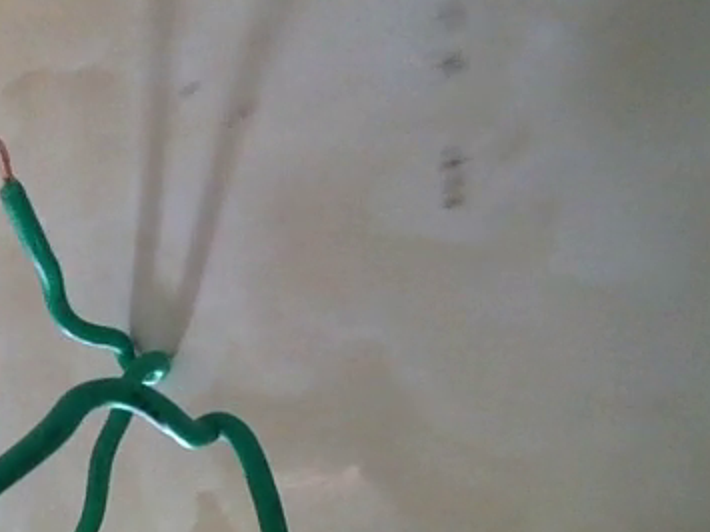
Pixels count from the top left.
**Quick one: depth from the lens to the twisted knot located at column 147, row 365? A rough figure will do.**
11 centimeters

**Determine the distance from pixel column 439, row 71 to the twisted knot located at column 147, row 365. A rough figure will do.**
6 centimeters

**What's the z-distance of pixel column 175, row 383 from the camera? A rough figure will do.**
11 centimeters

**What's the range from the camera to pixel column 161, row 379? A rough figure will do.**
11 centimeters

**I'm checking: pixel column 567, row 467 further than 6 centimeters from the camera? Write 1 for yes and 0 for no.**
1

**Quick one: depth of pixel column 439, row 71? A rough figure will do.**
8 centimeters

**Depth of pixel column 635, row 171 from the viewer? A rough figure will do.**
8 centimeters

